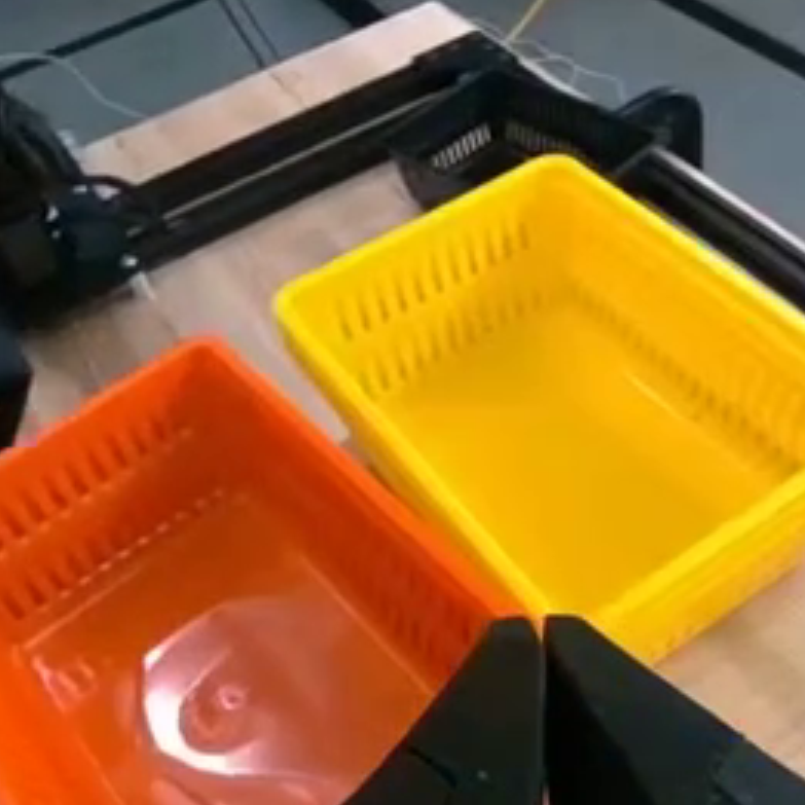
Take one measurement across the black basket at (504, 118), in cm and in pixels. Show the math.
True size ≈ 15.2 cm
Edge pixels: (394, 150), (613, 114)
Size in pixels = √((613 - 394)² + (150 - 114)²) = 222 px
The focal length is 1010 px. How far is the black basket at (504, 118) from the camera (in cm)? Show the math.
Distance = focal length · true size / size in pixels = 1010 · 15.2 / 222 = 69.2 cm
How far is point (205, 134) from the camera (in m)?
0.804
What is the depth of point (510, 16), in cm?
273.4
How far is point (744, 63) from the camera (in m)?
2.419
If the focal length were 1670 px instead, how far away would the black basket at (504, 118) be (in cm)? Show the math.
Distance = focal length · true size / size in pixels = 1670 · 15.2 / 222 = 114.3 cm
